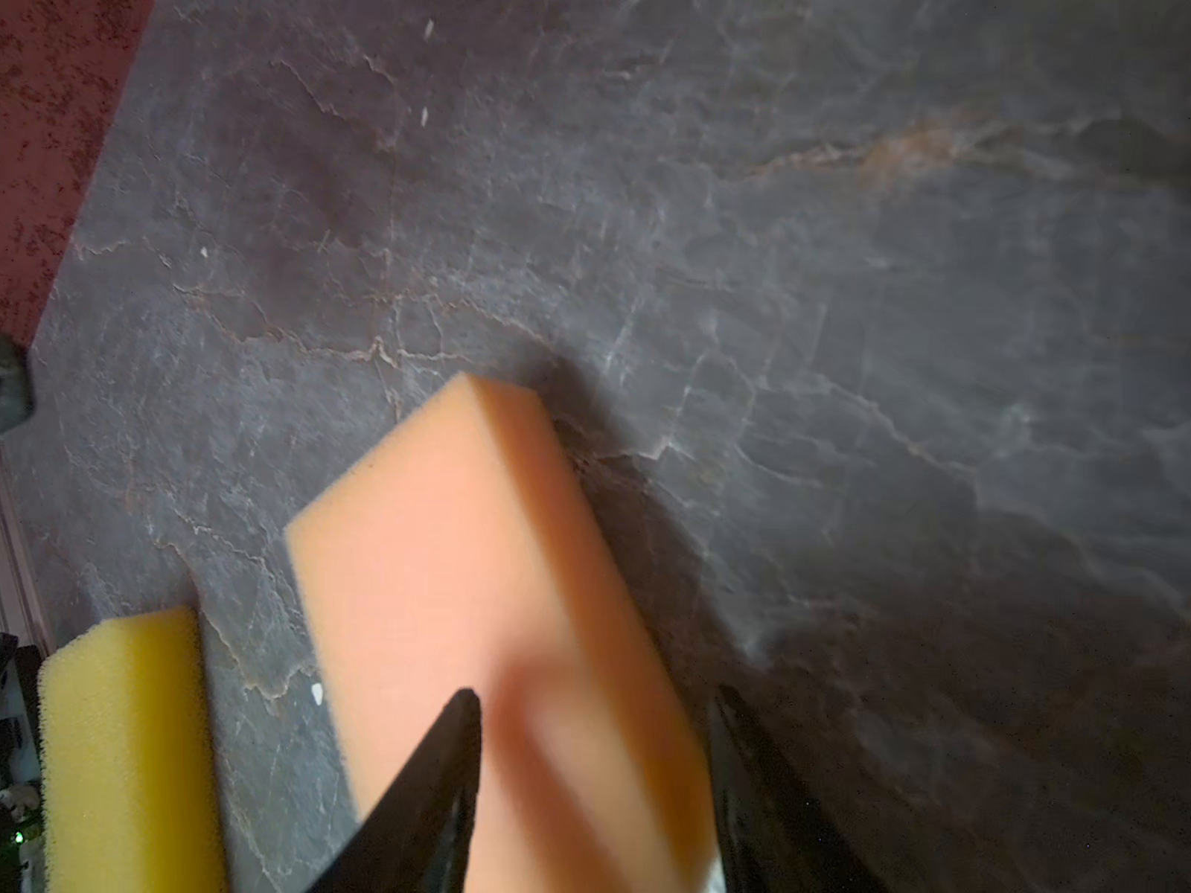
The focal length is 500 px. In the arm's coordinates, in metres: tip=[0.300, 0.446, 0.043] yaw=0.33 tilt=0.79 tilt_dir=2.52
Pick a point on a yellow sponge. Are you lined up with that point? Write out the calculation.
Yellow sponge: pixel (130, 795)
Spot straight below the gripper: (578, 720)
Offset right in the picture ≈ -0.176 m
Offset up in the picture ≈ -0.053 m
Picture right, in the arm's axes = (cos(yaw), sin(yaw)) = (cos(0.33), sin(0.33)) = (0.946, 0.324)
Picture up, in the arm's axes = (-sin(yaw), cos(yaw)) = (-0.324, 0.946)
Move = offset right × picture right + offset up × picture up = -0.176 × (0.946, 0.324) + (-0.053) × (-0.324, 0.946) = (-0.149, -0.107) m
New position = tip + move = (0.300, 0.446) + (-0.149, -0.107) = (0.151, 0.339) m
Distance to move = √((-0.149)² + (-0.107)²) = 0.183 m
Lined up (within 0.02 m)? 0.183 ≥ 0.02, so no
